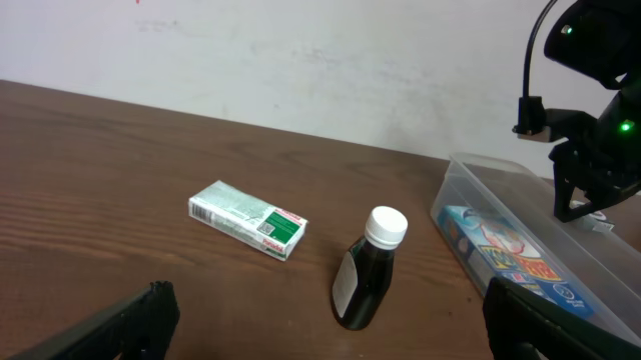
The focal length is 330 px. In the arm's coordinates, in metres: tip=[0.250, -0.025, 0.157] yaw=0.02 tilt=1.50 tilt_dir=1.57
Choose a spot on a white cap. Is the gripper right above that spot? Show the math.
White cap: at (386, 226)
Where the gripper would land: below the image
Offset right in the image ≈ 0.066 m
Offset up in the image ≈ 0.128 m
Image right, in the arm's axes = (cos(yaw), sin(yaw)) = (cos(0.02), sin(0.02)) = (1.000, 0.020)
Image up, in the arm's axes = (-sin(yaw), cos(yaw)) = (-0.020, 1.000)
Move = offset right * image right + offset up * image up = 0.066 * (1.000, 0.020) + 0.128 * (-0.020, 1.000) = (0.063, 0.129) m
Goal = tip + move = (0.250, -0.025) + (0.063, 0.129) = (0.313, 0.104) m
Length of the move = sqrt(0.063^2 + 0.129^2) = 0.144 m
Lined up (within 0.02 m)? 0.144 >= 0.02, so no
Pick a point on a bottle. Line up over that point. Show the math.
Bottle: at (364, 276)
Where the gripper would land: below the image
Offset right in the image ≈ 0.064 m
Offset up in the image ≈ 0.121 m
Image right, in the arm's axes = (cos(yaw), sin(yaw)) = (cos(0.02), sin(0.02)) = (1.000, 0.020)
Image up, in the arm's axes = (-sin(yaw), cos(yaw)) = (-0.020, 1.000)
Move = offset right * image right + offset up * image up = 0.064 * (1.000, 0.020) + 0.121 * (-0.020, 1.000) = (0.062, 0.122) m
Goal = tip + move = (0.250, -0.025) + (0.062, 0.122) = (0.312, 0.097) m
Length of the move = sqrt(0.062^2 + 0.122^2) = 0.137 m
Lined up before moving (within 0.02 m)? 0.137 >= 0.02, so no
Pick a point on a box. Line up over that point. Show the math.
Box: at (256, 223)
Where the gripper would land: below the image
Offset right in the image ≈ -0.031 m
Offset up in the image ≈ 0.201 m
Image right, in the arm's axes = (cos(yaw), sin(yaw)) = (cos(0.02), sin(0.02)) = (1.000, 0.020)
Image up, in the arm's axes = (-sin(yaw), cos(yaw)) = (-0.020, 1.000)
Move = offset right * image right + offset up * image up = -0.031 * (1.000, 0.020) + 0.201 * (-0.020, 1.000) = (-0.035, 0.200) m
Goal = tip + move = (0.250, -0.025) + (-0.035, 0.200) = (0.215, 0.175) m
Length of the move = sqrt((-0.035)^2 + 0.200^2) = 0.203 m
Lined up before moving (within 0.02 m)? 0.203 >= 0.02, so no
